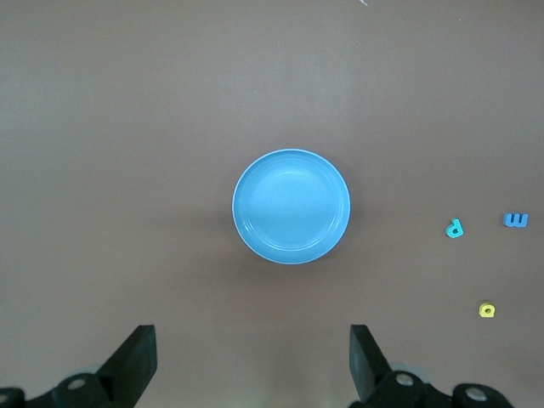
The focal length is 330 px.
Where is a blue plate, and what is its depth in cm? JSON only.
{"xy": [291, 206], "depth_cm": 56.6}
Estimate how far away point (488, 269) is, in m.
0.590
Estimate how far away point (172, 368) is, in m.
0.640
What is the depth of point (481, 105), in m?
0.535
